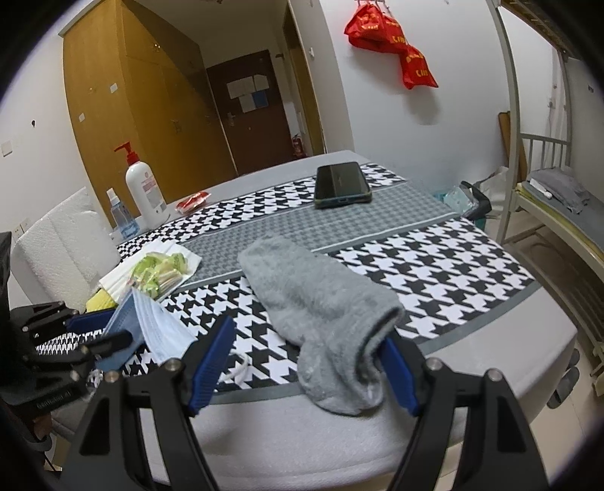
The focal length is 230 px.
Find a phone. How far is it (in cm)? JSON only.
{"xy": [341, 185], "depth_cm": 31.5}
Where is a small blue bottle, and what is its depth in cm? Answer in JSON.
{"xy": [120, 219], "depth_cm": 41.0}
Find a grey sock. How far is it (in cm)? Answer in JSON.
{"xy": [321, 302], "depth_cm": 12.7}
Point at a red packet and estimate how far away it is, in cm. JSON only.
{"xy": [192, 199], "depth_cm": 41.2}
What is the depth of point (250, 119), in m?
3.221
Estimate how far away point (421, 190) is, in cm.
28.2
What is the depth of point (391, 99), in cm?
105.0
